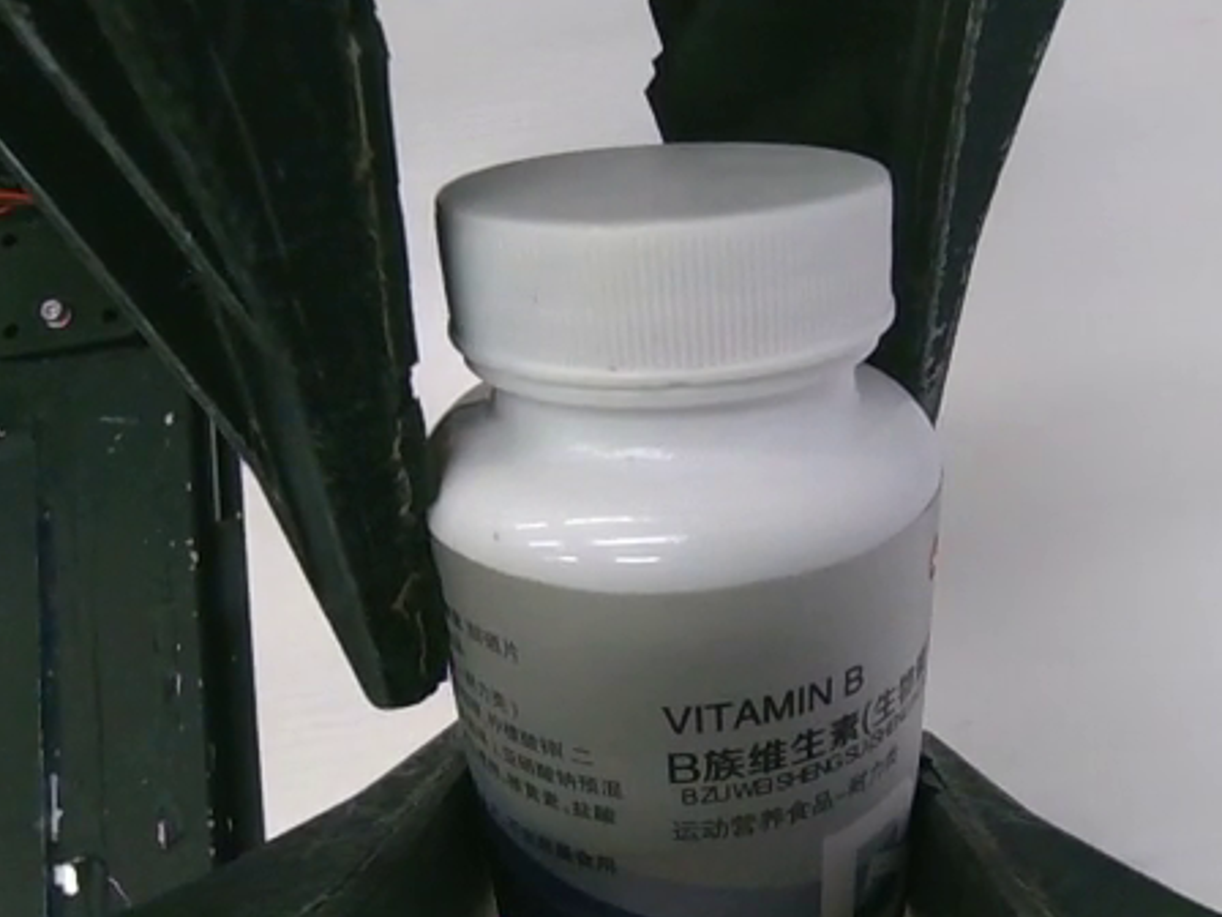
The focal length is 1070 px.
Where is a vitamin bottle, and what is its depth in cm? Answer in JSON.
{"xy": [683, 511], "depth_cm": 8.4}
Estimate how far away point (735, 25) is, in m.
0.117
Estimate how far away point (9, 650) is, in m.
0.397
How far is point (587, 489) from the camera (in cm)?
8.6
